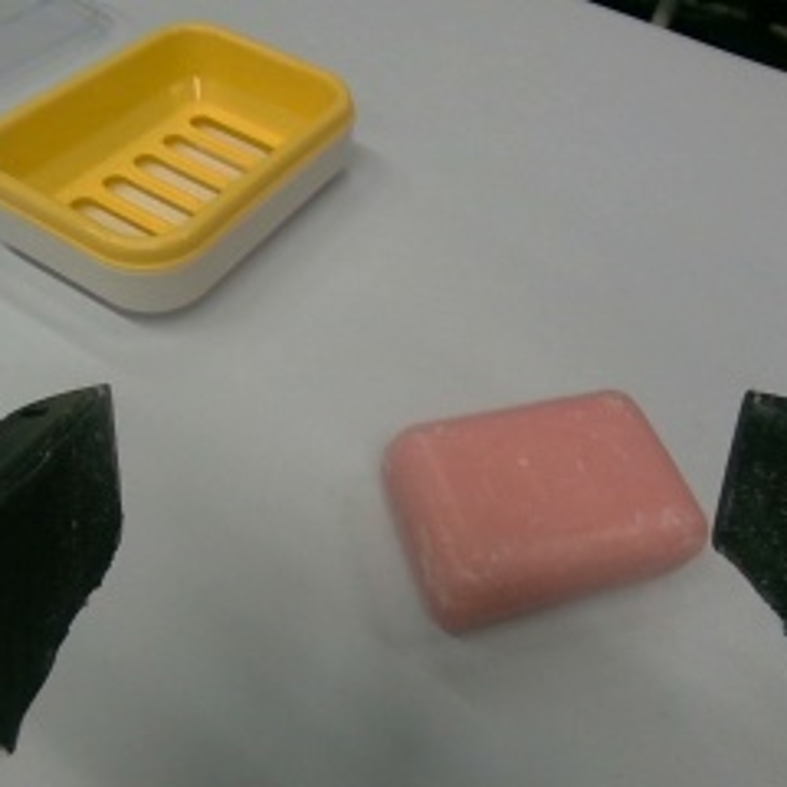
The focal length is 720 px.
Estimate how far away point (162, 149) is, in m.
0.28
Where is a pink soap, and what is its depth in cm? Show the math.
Pixel: (539, 503)
Opposite edges: (402, 541), (672, 460)
Span in the image = √((672 − 402)² + (541 − 460)²) = 282 px
True span ≈ 7.9 cm
Distance = focal length × true span / span in the image = 720 × 7.9 / 282 = 20.2 cm
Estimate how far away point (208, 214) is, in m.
0.23
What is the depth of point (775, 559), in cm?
8.2
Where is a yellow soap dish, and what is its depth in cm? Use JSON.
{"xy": [162, 159], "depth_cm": 28.1}
